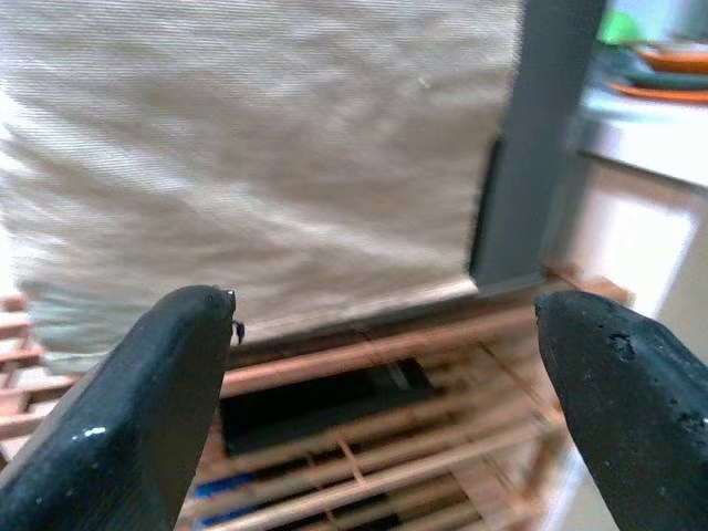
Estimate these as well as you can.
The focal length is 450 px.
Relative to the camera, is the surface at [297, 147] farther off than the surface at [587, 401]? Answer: yes
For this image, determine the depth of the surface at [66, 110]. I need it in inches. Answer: The surface at [66, 110] sits about 10.1 inches away.
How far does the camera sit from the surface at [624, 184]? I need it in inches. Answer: Approximately 18.4 inches.
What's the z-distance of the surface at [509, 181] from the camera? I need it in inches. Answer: 15.7 inches, roughly.
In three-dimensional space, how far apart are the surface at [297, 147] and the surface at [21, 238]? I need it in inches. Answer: It's about 7.2 inches.
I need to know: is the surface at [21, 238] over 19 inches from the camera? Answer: no
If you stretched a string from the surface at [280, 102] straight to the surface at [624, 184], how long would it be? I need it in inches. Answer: They're about 14.9 inches apart.
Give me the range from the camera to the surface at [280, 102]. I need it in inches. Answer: That's 11.4 inches.
